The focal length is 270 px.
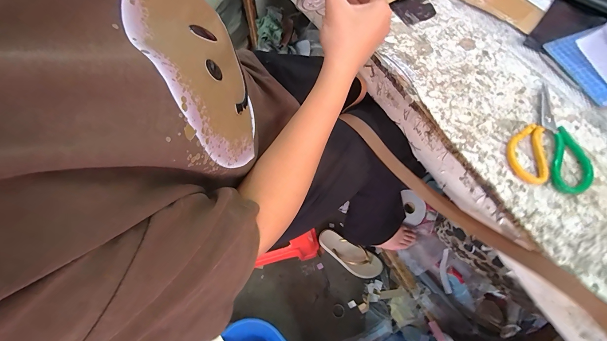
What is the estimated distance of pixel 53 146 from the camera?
133 millimetres

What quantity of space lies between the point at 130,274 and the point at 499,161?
45.7 centimetres

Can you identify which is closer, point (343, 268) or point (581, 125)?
point (581, 125)

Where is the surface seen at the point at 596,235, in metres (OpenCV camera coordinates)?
(0.374, 0.083, 0.340)

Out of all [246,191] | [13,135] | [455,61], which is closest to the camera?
[13,135]

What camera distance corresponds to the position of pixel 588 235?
340 mm

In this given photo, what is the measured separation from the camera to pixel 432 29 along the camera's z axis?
51.3 cm

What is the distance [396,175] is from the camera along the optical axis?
18.40 inches

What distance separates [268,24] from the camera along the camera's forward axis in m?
1.121

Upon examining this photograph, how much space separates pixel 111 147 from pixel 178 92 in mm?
61

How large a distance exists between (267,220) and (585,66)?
58.3 cm

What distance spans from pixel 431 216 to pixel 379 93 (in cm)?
56.5

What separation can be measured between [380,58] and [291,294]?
0.847m

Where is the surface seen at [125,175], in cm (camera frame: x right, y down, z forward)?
(-11.3, 0.3, 16.9)

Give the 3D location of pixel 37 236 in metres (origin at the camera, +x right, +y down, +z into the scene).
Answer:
(-0.120, 0.030, 0.120)

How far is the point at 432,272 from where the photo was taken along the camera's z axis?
85.4 centimetres

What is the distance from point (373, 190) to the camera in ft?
3.093

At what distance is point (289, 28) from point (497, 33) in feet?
2.929

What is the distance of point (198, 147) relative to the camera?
0.211 metres

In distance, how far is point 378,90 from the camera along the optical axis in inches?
21.00

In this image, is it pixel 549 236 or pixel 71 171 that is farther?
pixel 549 236

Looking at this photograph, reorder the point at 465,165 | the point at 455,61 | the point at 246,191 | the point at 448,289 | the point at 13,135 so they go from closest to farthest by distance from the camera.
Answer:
the point at 13,135, the point at 246,191, the point at 465,165, the point at 455,61, the point at 448,289

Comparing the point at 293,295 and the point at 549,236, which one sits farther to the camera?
the point at 293,295
